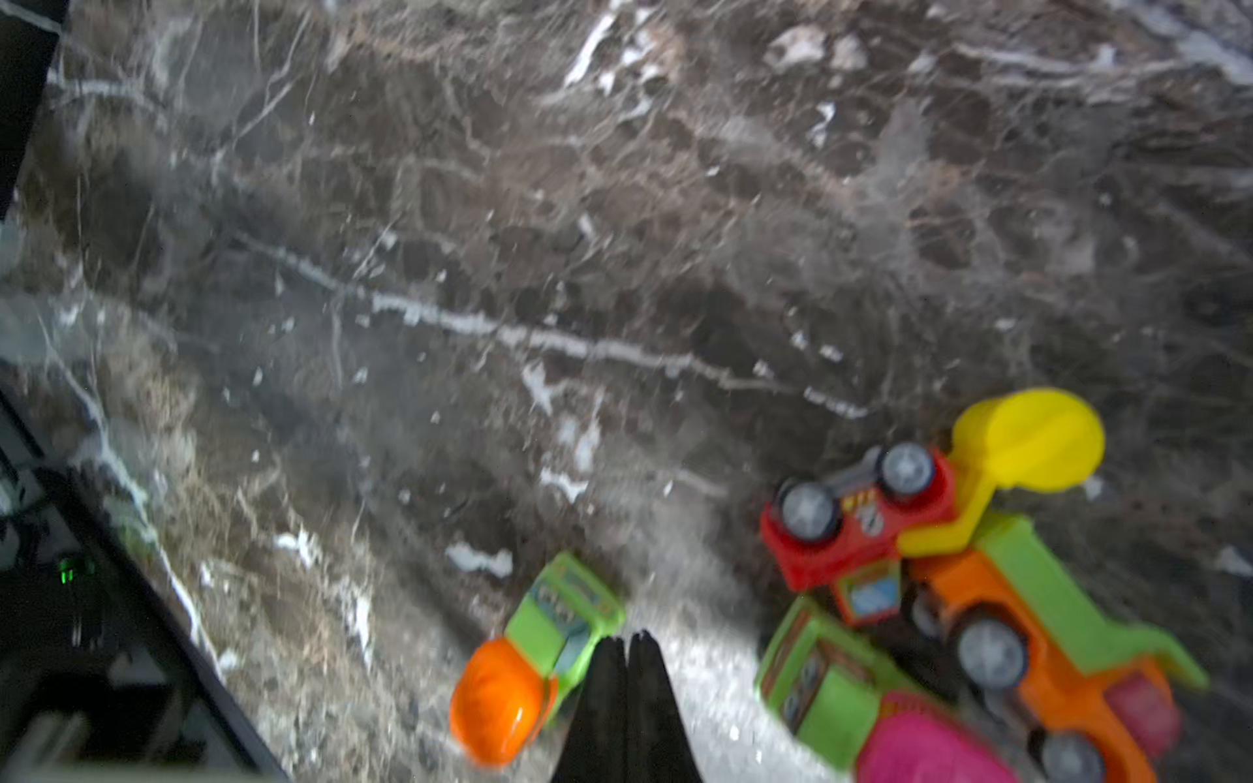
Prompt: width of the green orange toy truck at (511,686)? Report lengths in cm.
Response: 2.6 centimetres.

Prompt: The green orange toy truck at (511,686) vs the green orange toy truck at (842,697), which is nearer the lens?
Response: The green orange toy truck at (842,697).

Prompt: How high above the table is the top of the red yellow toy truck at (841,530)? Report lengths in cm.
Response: 3.1 centimetres.

